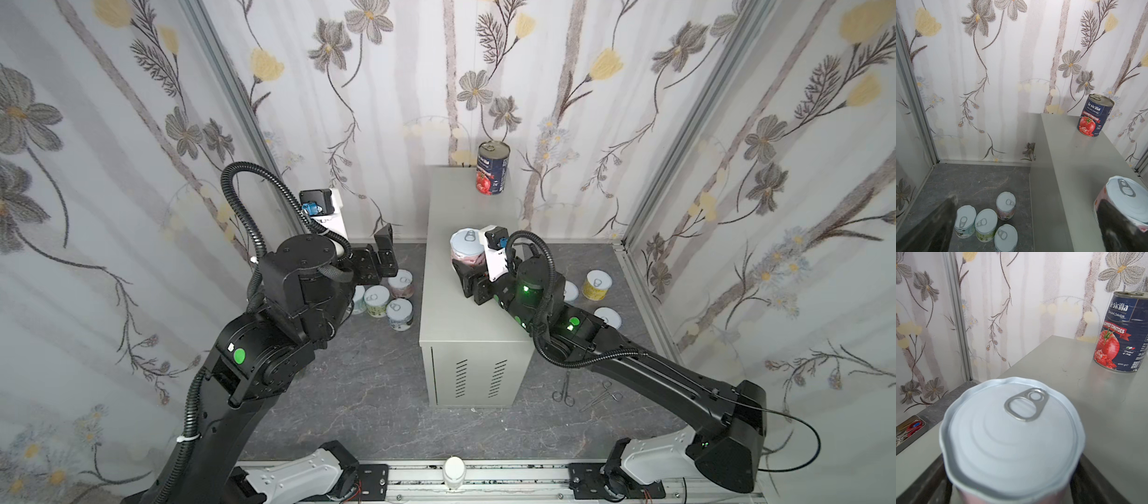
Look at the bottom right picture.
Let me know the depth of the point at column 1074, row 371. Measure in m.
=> 0.250 m
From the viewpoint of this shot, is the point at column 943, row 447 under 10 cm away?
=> yes
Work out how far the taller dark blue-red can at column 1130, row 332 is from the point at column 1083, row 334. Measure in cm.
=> 26.8 cm
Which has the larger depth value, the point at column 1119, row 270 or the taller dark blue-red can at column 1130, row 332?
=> the point at column 1119, row 270
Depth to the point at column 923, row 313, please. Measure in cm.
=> 53.8 cm
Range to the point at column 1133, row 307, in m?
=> 0.209 m
